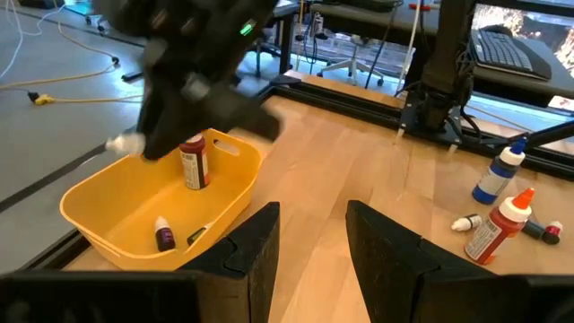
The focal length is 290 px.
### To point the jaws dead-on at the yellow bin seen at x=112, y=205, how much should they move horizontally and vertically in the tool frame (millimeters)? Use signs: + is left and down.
[226, 112]

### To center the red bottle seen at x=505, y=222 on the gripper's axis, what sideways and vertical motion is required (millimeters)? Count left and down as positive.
[-240, 123]

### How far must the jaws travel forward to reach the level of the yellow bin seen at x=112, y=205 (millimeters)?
214

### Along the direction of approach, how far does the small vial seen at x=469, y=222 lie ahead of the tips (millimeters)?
263

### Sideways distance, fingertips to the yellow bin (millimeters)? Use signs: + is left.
226

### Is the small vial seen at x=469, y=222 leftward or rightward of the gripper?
right

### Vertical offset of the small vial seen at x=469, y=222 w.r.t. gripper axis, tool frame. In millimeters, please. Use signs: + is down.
165

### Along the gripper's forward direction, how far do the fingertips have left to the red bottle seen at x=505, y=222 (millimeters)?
195

